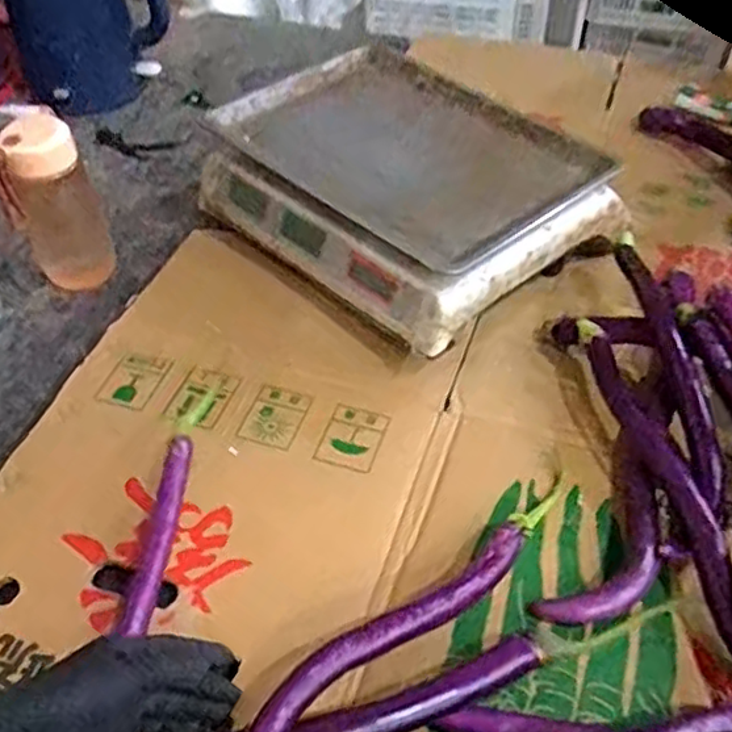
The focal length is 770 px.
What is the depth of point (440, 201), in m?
0.700
